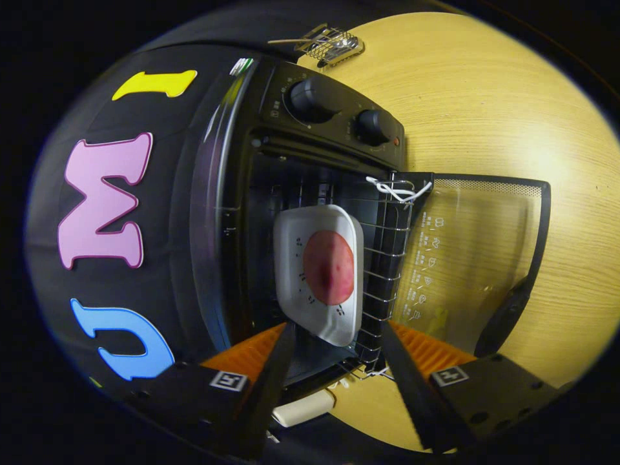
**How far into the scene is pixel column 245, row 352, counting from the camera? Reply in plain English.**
About 10.0 cm.

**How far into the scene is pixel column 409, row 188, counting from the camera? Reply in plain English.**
About 16.0 cm.

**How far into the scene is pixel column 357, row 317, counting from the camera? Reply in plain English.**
About 17.5 cm.

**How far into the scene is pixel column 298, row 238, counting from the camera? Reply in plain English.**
About 23.7 cm.

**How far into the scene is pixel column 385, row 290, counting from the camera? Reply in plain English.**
About 19.2 cm.

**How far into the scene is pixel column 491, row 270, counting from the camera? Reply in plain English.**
About 14.7 cm.

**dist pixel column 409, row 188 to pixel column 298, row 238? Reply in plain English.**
Around 13.3 cm, point to point.

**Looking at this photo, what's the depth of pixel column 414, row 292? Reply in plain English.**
Its depth is about 21.4 cm.

